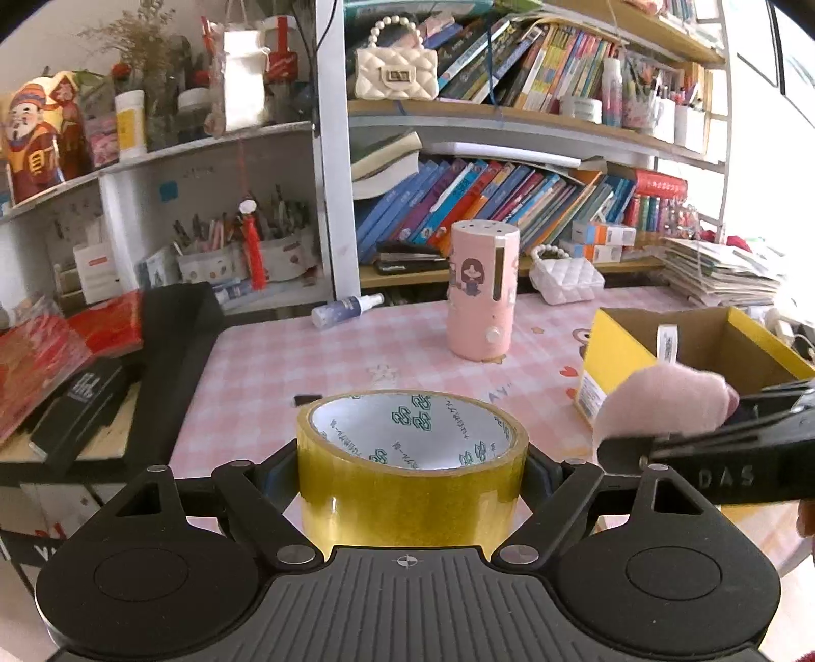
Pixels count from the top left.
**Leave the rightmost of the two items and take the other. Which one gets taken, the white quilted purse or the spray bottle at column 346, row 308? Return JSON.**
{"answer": "the spray bottle"}

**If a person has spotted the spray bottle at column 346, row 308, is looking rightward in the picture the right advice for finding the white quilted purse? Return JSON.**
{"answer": "yes"}

